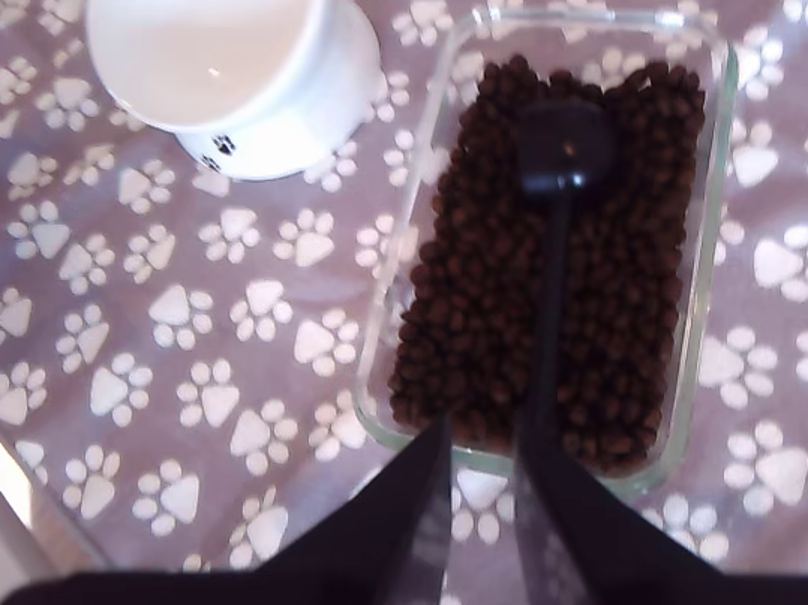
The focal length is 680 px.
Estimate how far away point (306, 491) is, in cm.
29.5
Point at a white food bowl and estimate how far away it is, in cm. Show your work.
Position in the image: (209, 21)
Edges: (92, 56), (378, 56)
Size in pixels = 378 - 92 = 286 px
True size ~ 13.6 cm
Depth = focal length * true size / size in pixels = 680 * 13.6 / 286 = 32.3 cm
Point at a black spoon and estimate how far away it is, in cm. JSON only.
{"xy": [565, 149], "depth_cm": 25.7}
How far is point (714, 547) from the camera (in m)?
0.26
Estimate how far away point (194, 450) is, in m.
0.32
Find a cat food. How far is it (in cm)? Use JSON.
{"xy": [477, 276], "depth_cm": 27.0}
